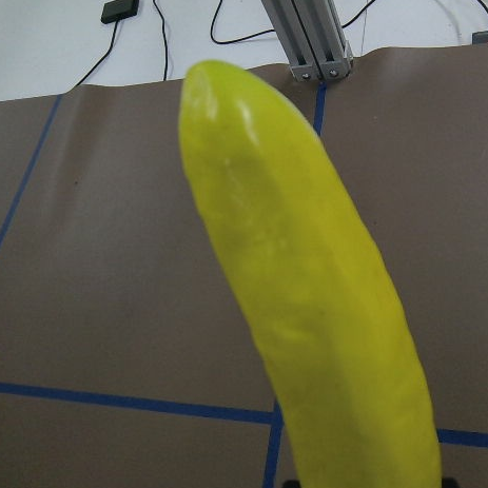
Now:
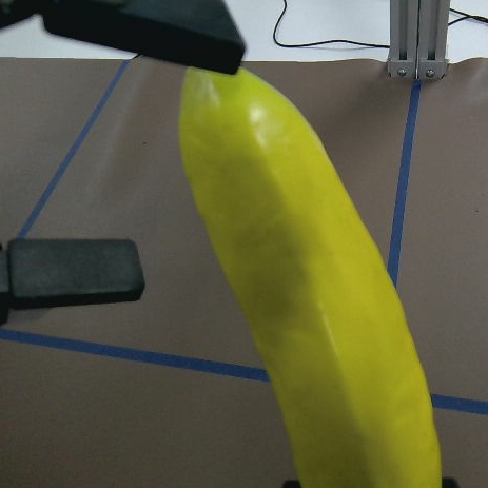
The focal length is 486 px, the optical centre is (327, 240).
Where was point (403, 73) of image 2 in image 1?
[307, 77]
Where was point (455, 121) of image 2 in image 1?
[359, 124]
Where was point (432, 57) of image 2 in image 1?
[331, 58]
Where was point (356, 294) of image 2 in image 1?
moved
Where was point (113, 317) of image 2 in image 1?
[55, 361]
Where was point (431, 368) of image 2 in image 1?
hidden
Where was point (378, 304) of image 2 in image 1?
moved
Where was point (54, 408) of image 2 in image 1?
[12, 449]
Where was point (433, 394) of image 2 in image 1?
hidden
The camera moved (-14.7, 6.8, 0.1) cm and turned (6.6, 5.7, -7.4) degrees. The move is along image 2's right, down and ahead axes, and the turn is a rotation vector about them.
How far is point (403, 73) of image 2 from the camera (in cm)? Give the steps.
Same point in image 1: (307, 77)
Lens distortion: small
With the camera's turn undone = (307, 77) rotated by (-6.6, -5.7, 7.4) degrees = (277, 132)
Disparity in x = 277 - 403 = -126 px
Pixels from centre = 277 - 327 = -50 px
Depth = (focal length · move right - pixels from centre · move ahead) / disparity = (486 · (-14.7) - (-50) · 0.1) / (-126) = (-7144.2 - (-5)) / (-126) = -7139.2 / (-126) = 56.7 cm
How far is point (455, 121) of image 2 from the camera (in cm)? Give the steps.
Same point in image 1: (359, 124)
Lens distortion: small
With the camera's turn undone = (359, 124) rotated by (-6.6, -5.7, 7.4) degrees = (321, 184)
Disparity in x = 321 - 455 = -134 px
Pixels from centre = 321 - 327 = -6 px
Depth = (focal length · move right - pixels from centre · move ahead) / disparity = (486 · (-14.7) - (-6) · 0.1) / (-134) = (-7144.2 - (-0.6)) / (-134) = -7143.6 / (-134) = 53.3 cm
